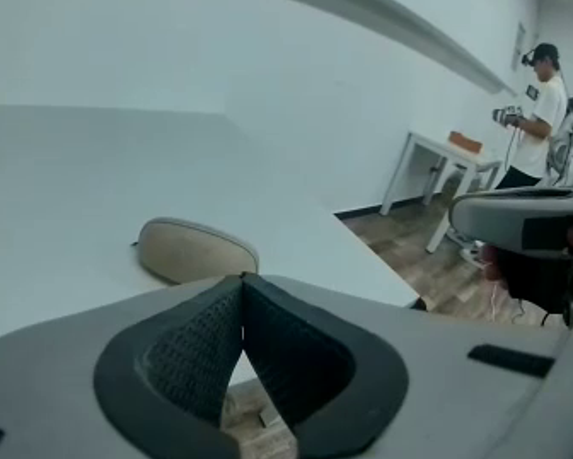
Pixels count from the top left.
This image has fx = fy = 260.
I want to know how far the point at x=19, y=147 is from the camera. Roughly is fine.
Approximately 442 millimetres.
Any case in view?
Yes.
